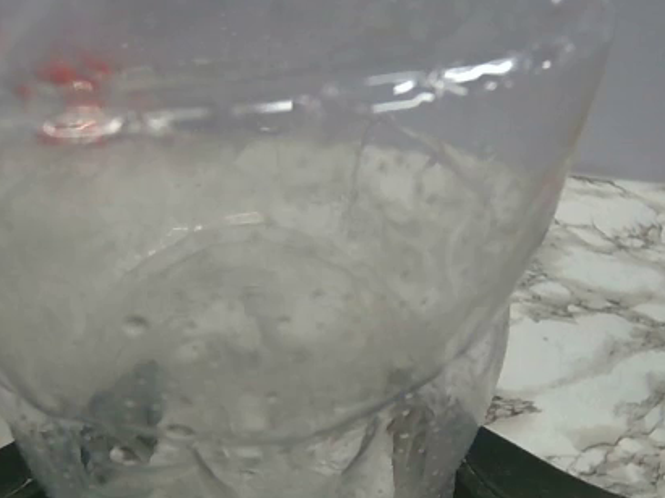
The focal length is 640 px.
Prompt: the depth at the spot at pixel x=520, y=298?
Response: 633 millimetres.

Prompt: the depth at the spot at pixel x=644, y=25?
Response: 662 millimetres.

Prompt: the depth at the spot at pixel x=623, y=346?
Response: 623 millimetres.

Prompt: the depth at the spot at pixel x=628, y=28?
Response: 663 millimetres.

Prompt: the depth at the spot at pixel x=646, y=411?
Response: 575 millimetres.

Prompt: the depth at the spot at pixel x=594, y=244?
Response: 717 millimetres.

